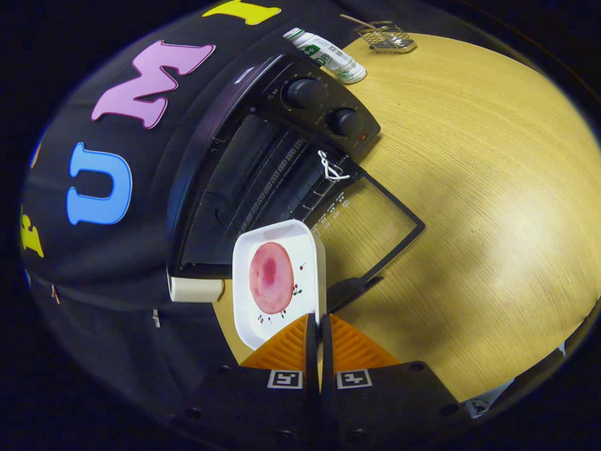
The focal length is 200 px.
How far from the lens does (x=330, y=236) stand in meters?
0.28

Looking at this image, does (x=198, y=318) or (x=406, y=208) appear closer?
(x=406, y=208)

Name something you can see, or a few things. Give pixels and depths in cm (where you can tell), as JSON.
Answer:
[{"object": "toaster oven", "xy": [267, 163]}, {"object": "wire basket", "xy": [389, 36]}, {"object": "white plate", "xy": [278, 282], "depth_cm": 19.1}, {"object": "wooden worktop", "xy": [479, 207], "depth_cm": 15.2}, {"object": "bottle", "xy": [329, 56]}]

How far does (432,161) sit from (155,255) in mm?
953

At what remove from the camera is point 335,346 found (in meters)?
0.09

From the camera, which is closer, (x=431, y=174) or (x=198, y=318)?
(x=431, y=174)

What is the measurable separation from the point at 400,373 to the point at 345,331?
2.31 inches

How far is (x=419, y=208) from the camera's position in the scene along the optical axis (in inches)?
8.10

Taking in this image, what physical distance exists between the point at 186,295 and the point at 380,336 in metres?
0.51

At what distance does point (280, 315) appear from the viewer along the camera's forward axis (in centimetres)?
18.1

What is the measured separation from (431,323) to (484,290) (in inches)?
2.94

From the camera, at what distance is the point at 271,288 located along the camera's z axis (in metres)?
0.20

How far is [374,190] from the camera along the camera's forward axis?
0.25 metres

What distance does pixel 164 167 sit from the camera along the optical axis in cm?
54.5

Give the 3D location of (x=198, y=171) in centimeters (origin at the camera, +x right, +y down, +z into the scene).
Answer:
(-9.7, -5.8, 17.1)

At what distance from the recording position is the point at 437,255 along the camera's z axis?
0.599 ft

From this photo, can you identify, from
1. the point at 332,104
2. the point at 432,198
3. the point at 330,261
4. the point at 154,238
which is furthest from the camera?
the point at 154,238

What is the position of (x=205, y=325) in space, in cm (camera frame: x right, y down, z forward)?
(-43.3, 49.2, 73.3)
